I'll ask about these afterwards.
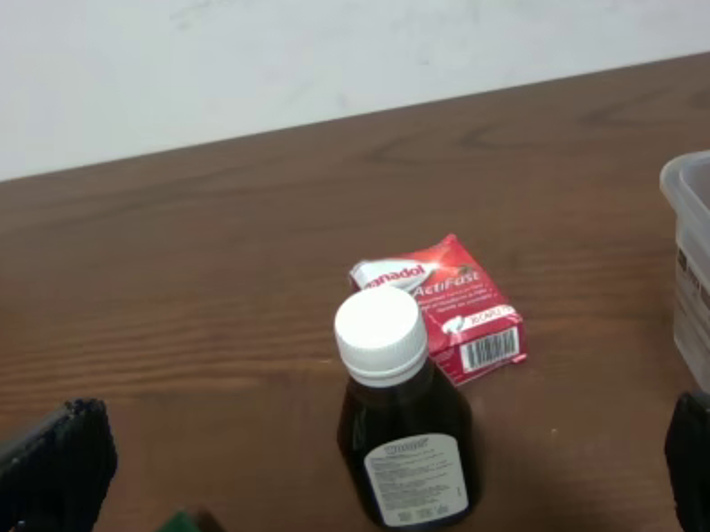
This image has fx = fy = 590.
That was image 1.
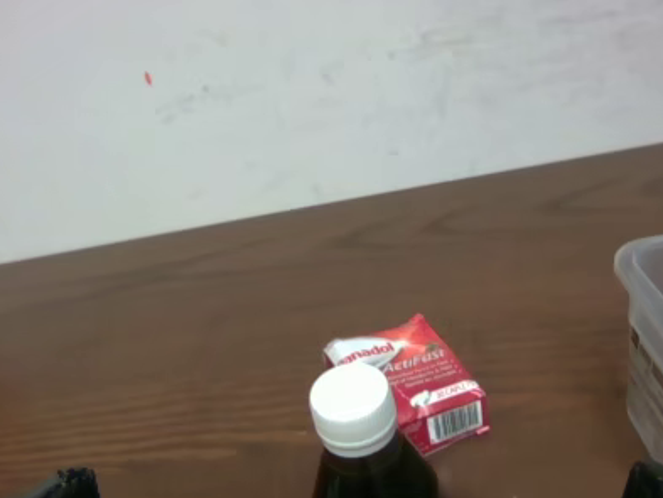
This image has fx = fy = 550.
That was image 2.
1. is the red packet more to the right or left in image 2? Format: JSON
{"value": "right"}
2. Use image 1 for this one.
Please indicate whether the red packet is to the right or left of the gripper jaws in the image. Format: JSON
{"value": "right"}
